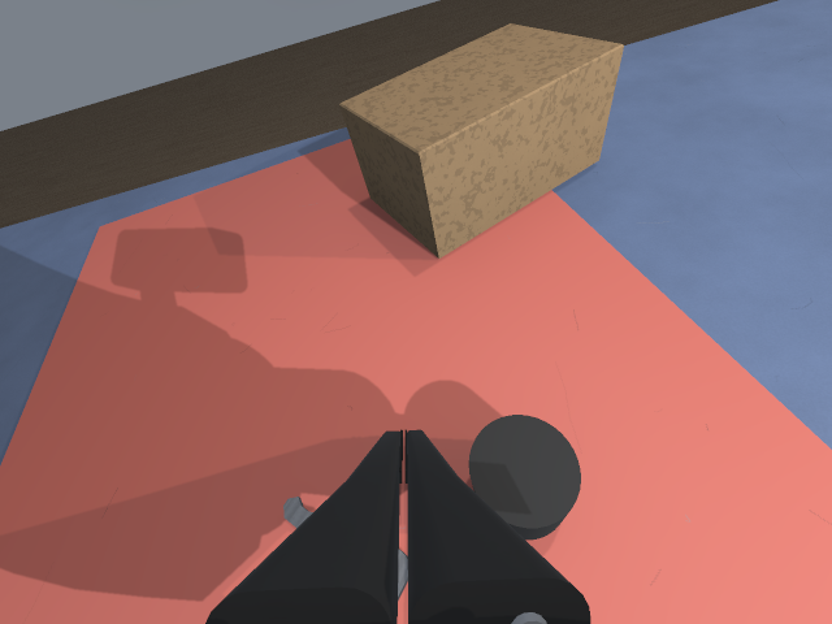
Right or left: which way to slide the gripper toward the box at (482, 130)?
=> right
What move do the gripper fingers need, in their own frame, to reach pixel (125, 238) in millimeters? A rough figure will do. Leave out the unit. Count left and down and forward as positive.
=> 212, -87, 158
which direction should the robot hand go, and how much, to face pixel (307, 230) straight on
(Unit: millimeters) A rough figure will do. Leave out the unit. Count left and down as positive.
=> 64, -88
how far from the cap at (525, 473) are the gripper tips right now
(Unit: millimeters) A rough figure will do. Leave out the unit.
=> 48
How far is pixel (60, 313) from my fingertips in millimeters? A rough figure will do. Leave out the unit.
=> 254
From the hand camera, give the box at (482, 130)'s vertical offset from the gripper centerline. (Unit: millimeters) A rough figure will do. Leave out the unit. Count down as positive.
=> -123
After a 80 millimetres push forward along its pointing axis, is the end effector still shy of the box at (482, 130)? Yes or no?
=> no
